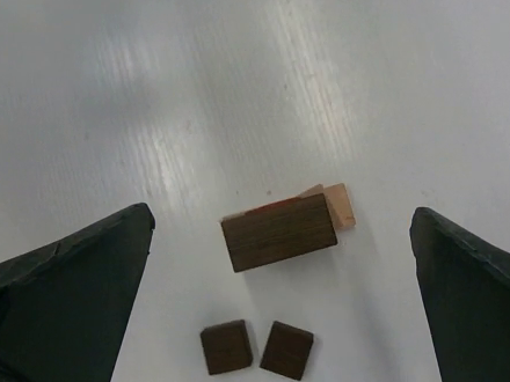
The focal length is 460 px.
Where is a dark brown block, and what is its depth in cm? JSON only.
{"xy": [290, 344], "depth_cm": 30.4}
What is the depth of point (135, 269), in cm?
13.7
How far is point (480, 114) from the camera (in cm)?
32.6
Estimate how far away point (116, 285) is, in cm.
12.3
